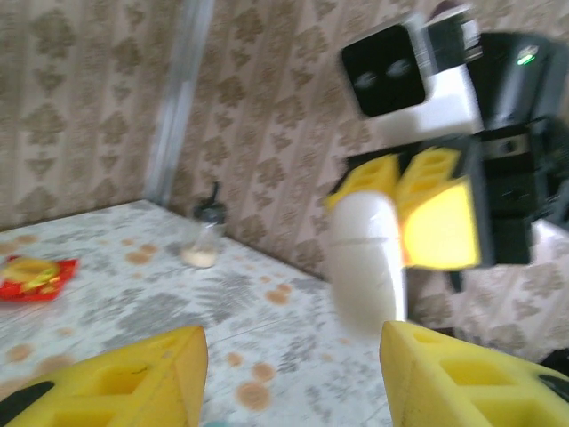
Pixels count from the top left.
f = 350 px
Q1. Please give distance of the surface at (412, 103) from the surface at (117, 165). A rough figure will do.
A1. 68 cm

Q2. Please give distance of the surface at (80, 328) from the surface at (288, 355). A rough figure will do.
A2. 26 cm

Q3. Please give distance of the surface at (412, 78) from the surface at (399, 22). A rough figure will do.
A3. 3 cm

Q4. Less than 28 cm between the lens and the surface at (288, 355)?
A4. No

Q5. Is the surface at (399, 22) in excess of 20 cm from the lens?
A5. No

